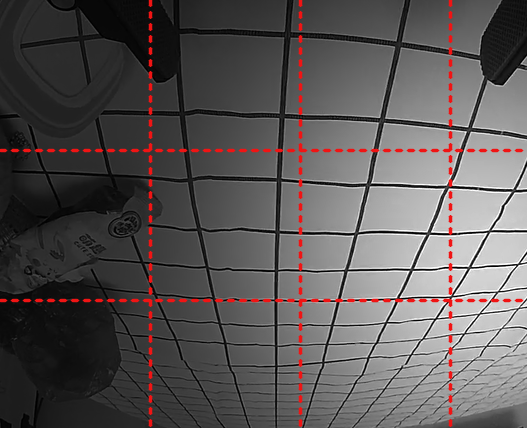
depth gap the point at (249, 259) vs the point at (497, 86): 0.096 meters.
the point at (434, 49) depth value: 0.135 meters.
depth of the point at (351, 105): 0.158 meters.
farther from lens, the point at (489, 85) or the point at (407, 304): The point at (407, 304).
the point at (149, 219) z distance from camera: 0.196 meters.
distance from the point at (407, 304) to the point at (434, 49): 0.206 meters.
